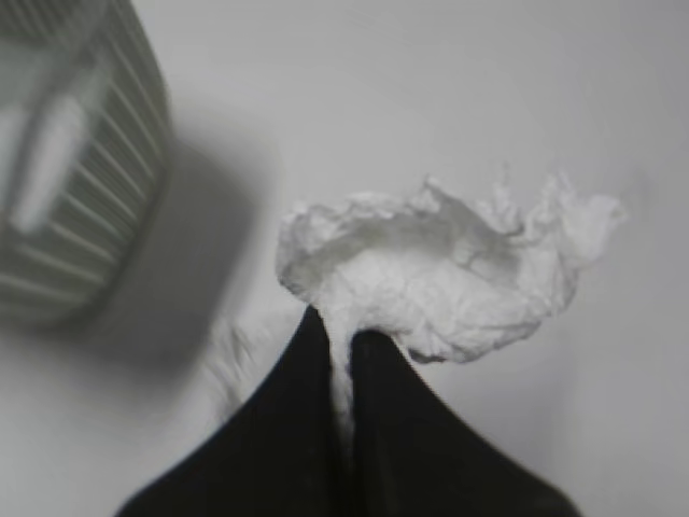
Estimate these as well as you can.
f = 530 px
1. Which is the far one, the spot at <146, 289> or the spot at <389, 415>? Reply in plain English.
The spot at <146, 289>, I'd say.
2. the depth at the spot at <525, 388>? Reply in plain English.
I'd say 31.2 cm.
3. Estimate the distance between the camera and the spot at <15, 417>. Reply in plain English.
Roughly 34.1 cm.
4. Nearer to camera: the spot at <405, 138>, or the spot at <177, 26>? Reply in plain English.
The closer one is the spot at <405, 138>.
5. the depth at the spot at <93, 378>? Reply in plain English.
34.8 cm from the camera.
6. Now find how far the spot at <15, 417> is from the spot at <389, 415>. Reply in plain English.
Around 35.4 cm, point to point.
